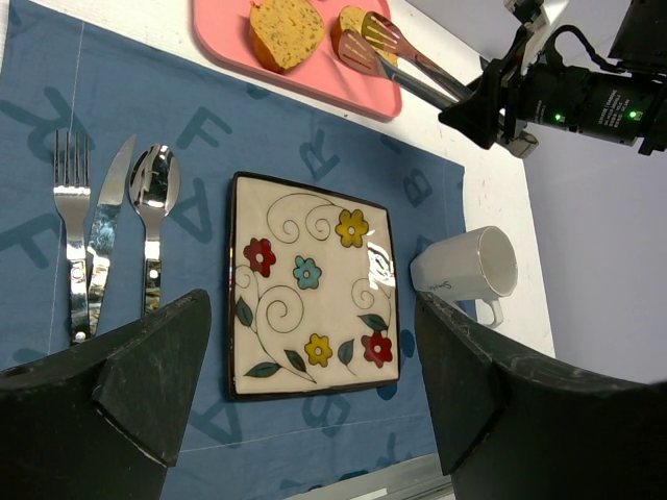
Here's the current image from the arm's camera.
### From where this photo was taken, how far away is the point at (147, 359) (centimeters)?
9.5

### Which one is closer up, the fork at (71, 229) or the flowered square plate at (311, 286)?
fork

### How far is the point at (625, 108) from me, looking through this camera (centimeters)?
35.6

### which is nearer, the point at (133, 422) or the point at (527, 80)
point at (133, 422)

### please estimate depth for the point at (454, 210)
(in centimeters)
63.3

